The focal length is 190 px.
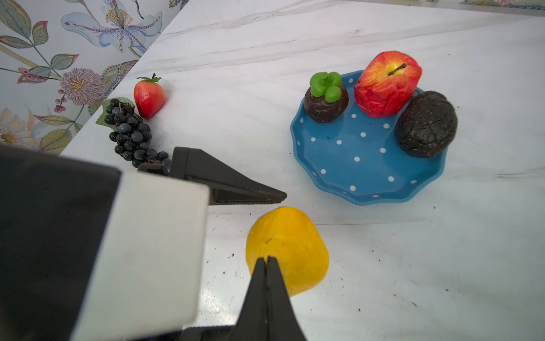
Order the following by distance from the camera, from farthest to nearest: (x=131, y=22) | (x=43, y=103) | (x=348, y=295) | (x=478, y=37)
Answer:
(x=131, y=22) → (x=43, y=103) → (x=478, y=37) → (x=348, y=295)

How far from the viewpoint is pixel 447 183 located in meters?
0.24

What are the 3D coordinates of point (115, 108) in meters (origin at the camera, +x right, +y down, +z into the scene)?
(-0.277, -0.094, 0.350)

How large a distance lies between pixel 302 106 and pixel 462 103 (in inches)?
8.79

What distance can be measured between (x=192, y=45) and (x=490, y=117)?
57.4 centimetres

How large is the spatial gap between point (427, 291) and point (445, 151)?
5.91 inches

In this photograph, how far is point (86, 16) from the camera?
435 millimetres

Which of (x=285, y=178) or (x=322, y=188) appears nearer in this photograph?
(x=322, y=188)

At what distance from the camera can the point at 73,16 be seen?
0.42 meters

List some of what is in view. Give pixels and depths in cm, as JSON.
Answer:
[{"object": "side wall", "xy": [44, 74], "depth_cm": 41.8}, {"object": "blue dotted fruit bowl", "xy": [362, 165], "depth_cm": 26.1}, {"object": "lemon", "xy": [287, 250], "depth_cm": 10.9}]

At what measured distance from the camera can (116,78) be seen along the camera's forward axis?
1.731 ft

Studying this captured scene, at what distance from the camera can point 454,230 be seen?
21.9 centimetres

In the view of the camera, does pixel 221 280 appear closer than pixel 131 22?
Yes

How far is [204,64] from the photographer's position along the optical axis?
0.44 metres

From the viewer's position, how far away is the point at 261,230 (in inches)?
4.76

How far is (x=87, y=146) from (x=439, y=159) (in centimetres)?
65.5

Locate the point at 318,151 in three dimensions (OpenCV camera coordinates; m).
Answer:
(0.078, -0.017, 0.284)

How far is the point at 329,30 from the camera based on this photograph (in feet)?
1.25
